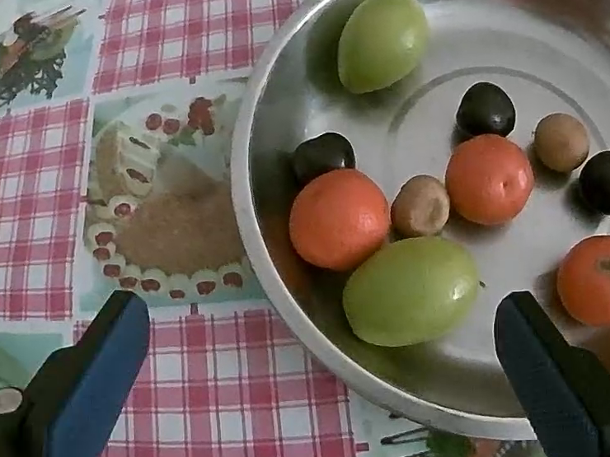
Q1. If one arm comes in from the left edge of the photo and another from the right, which arm is farther from the steel bowl @ column 528, row 25, right or left?
A1. left

Q2. If you guide a person facing the camera toward the steel bowl @ column 528, row 25 by clock directions, with 12 straight ahead, is it closer to 3 o'clock or 9 o'clock?
A2. 9 o'clock

